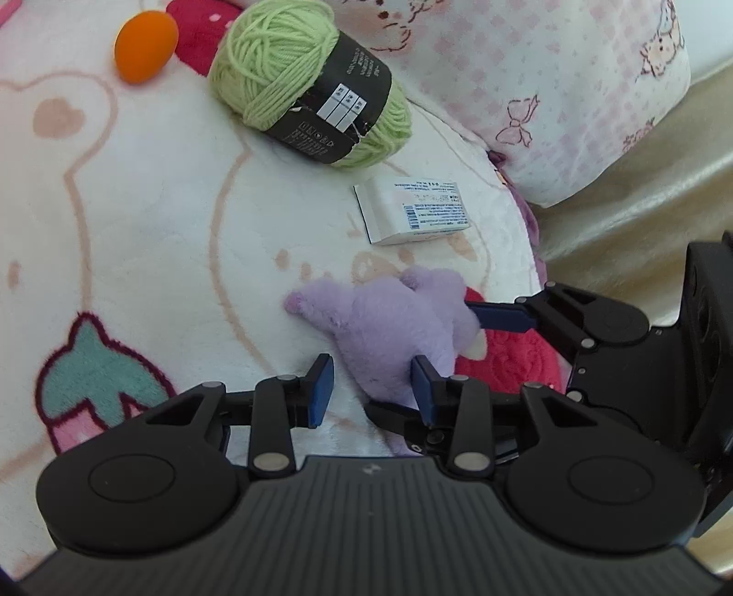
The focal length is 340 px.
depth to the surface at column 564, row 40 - 24.1 centimetres
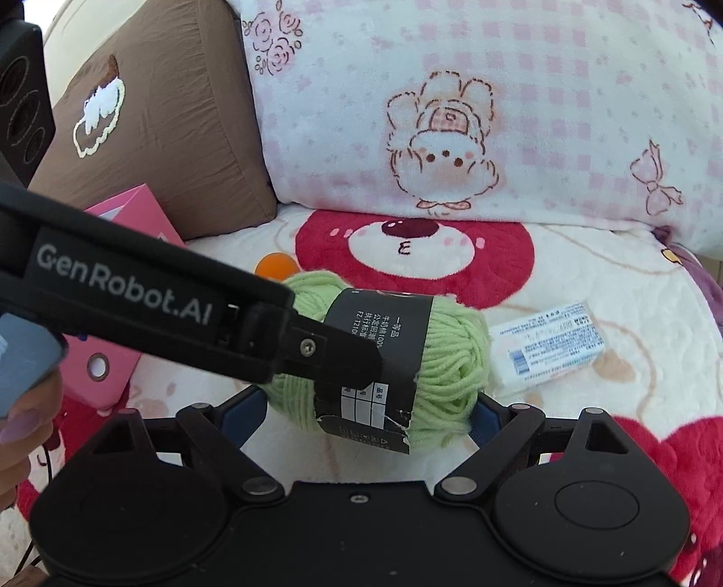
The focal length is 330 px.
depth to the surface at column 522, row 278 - 24.1 centimetres
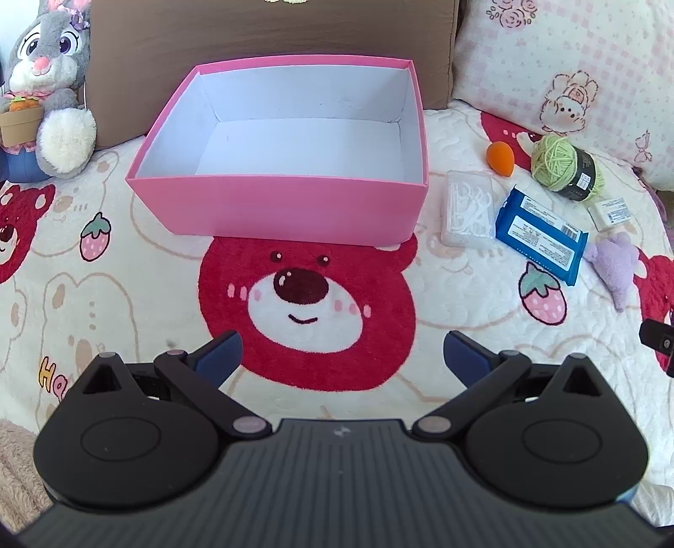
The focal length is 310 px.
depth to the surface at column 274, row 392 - 26.0 centimetres
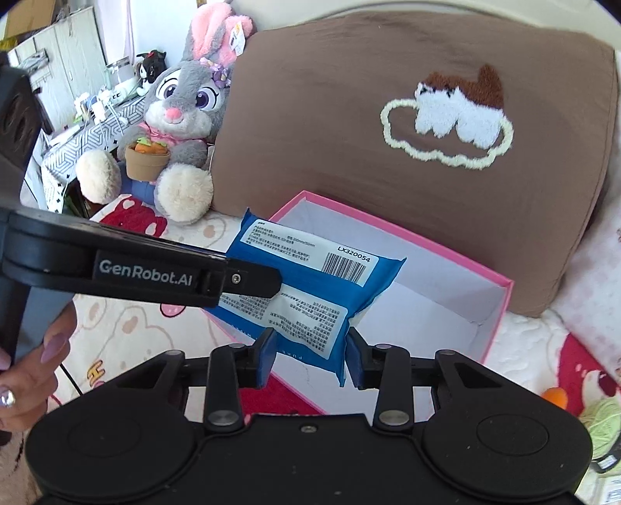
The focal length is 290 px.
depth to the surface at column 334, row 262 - 14.4 centimetres
